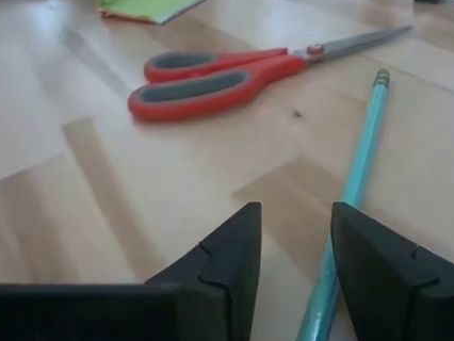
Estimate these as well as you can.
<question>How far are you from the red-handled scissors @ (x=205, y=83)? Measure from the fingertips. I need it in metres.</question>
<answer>About 0.106 metres.</answer>
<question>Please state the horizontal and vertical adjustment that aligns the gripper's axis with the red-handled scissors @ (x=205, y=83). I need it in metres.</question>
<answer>Left: 0.043 metres / up: 0.026 metres.</answer>
